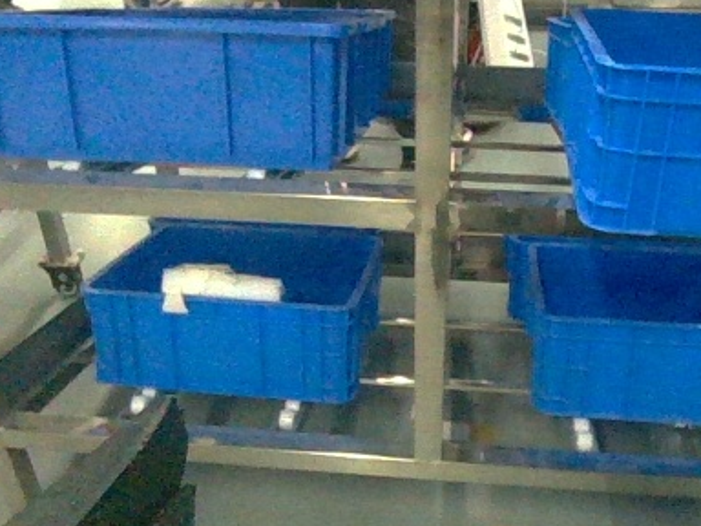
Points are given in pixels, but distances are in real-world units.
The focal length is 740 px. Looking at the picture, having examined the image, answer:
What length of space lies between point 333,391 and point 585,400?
383 mm

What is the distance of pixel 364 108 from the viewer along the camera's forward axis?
3.548ft

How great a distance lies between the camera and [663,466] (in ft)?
3.306

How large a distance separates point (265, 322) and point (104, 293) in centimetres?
24.4

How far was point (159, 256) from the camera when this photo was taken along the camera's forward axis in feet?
4.485

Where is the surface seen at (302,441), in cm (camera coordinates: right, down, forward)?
(-6.8, 25.8, 109.6)

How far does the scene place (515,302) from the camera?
1414mm

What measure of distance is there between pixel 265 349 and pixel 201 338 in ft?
0.322

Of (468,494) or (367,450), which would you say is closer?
(367,450)

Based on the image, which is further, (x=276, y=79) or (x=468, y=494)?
(x=468, y=494)

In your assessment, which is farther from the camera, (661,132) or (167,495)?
(661,132)

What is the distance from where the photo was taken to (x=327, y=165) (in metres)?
0.889

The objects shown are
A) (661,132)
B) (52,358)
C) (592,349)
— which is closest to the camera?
(661,132)

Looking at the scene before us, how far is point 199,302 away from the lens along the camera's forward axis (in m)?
1.124

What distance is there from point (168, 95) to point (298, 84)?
6.13 inches

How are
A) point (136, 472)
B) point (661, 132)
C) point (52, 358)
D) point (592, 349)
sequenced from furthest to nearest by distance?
point (52, 358), point (592, 349), point (661, 132), point (136, 472)

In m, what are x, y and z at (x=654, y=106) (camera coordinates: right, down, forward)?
(0.270, -0.139, 0.632)

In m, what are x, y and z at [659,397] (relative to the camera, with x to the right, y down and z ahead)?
(0.464, 0.203, 1.077)

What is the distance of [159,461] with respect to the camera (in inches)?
3.69

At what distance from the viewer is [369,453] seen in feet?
3.495

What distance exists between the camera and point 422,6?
0.731m

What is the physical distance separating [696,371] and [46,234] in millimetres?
1468

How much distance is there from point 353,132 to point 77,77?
333 millimetres
